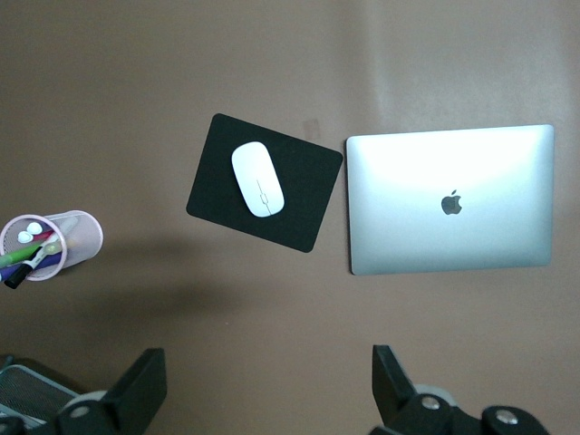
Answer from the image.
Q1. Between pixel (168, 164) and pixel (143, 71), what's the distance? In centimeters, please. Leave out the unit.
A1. 14.2

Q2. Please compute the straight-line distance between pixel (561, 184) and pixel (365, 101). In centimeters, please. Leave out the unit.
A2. 31.7

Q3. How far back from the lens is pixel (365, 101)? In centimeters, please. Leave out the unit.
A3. 51.5

